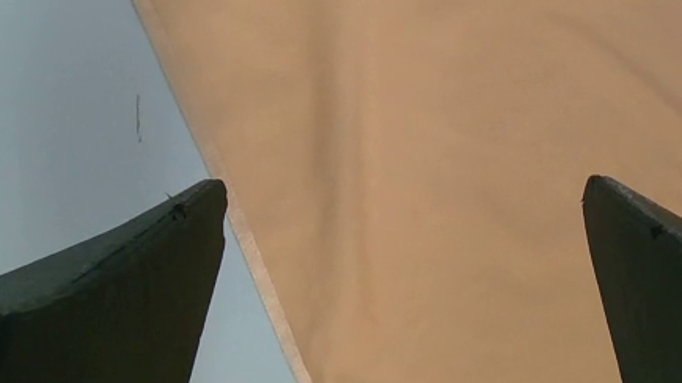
The axial distance from the jaws to the cloth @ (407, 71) is 18.3 cm.
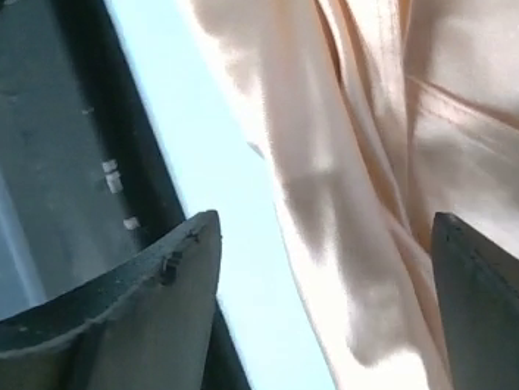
The axial distance from the jaws to the peach-orange satin napkin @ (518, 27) is 4.3 cm.
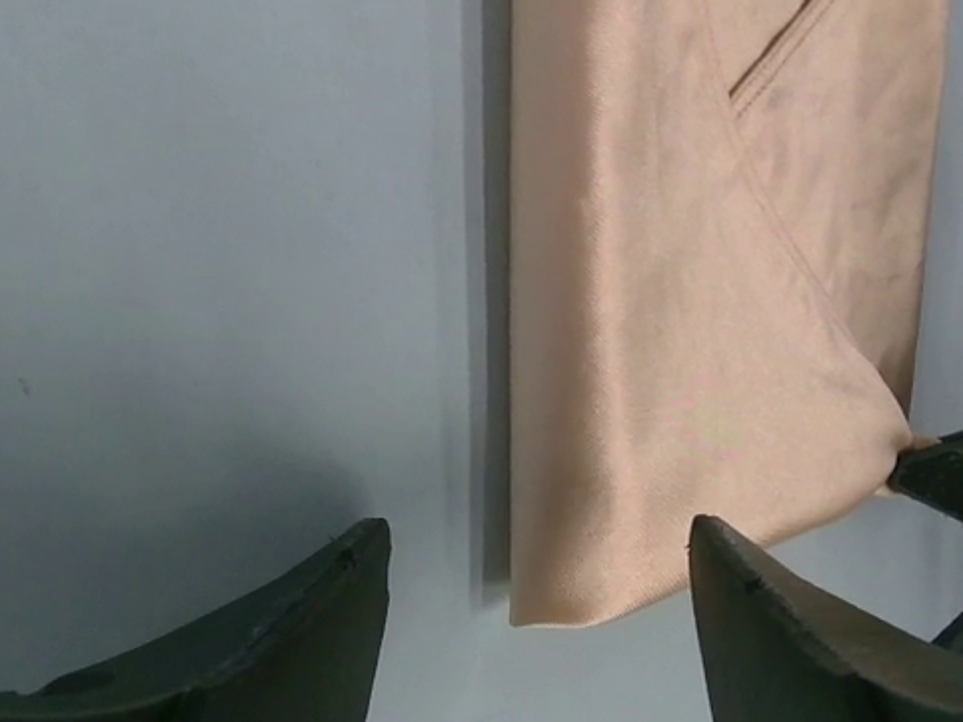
The axial distance from the jaws to the peach-orange satin napkin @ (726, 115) is 11.2 cm.
